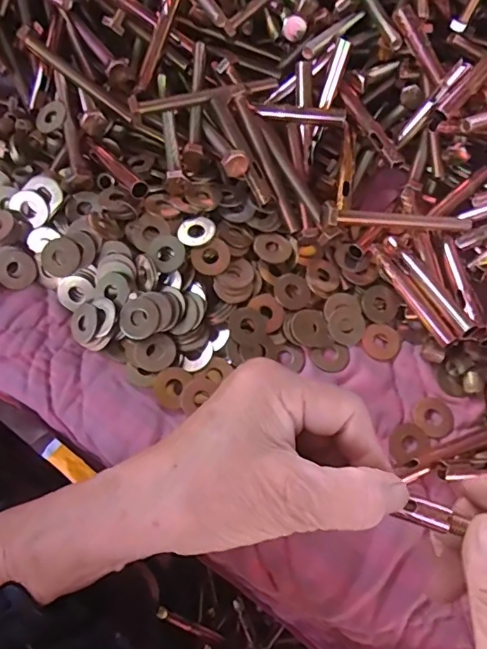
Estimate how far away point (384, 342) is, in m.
0.32
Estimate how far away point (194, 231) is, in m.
0.32
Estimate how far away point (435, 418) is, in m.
0.31
